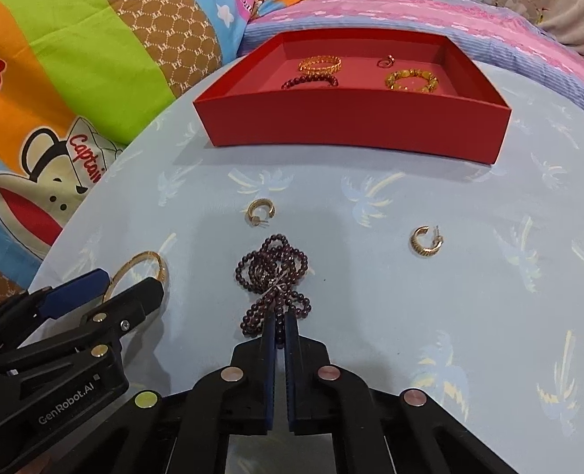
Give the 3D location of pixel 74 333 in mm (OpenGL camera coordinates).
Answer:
(-87, -38, -80)

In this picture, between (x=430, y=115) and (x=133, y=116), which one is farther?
(x=133, y=116)

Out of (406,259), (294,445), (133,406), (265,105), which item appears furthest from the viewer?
(265,105)

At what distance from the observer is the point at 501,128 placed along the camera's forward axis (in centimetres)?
13.8

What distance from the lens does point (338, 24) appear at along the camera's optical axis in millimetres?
398

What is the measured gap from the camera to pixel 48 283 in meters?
0.184

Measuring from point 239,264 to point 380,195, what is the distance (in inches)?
3.86

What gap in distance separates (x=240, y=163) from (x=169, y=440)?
0.647 feet

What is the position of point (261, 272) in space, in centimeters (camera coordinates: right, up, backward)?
(-1.6, -1.9, -14.9)

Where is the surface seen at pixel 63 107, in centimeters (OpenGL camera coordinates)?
(-28.6, 17.1, -23.0)

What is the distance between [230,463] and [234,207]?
0.512ft

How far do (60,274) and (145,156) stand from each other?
15.3 centimetres

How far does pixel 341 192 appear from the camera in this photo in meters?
0.177

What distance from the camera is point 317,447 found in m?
0.094

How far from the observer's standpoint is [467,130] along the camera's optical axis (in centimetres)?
15.2

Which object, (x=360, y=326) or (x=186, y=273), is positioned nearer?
(x=360, y=326)

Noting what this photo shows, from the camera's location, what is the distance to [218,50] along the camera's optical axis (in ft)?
1.311

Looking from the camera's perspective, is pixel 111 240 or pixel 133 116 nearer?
pixel 111 240

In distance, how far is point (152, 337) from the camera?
0.140 m

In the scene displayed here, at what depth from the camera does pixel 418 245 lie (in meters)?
0.141

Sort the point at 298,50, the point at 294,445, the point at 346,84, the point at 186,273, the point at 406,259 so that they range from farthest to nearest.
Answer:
the point at 298,50, the point at 346,84, the point at 186,273, the point at 406,259, the point at 294,445

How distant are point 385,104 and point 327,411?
0.569 feet

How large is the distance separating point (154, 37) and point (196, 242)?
0.355m
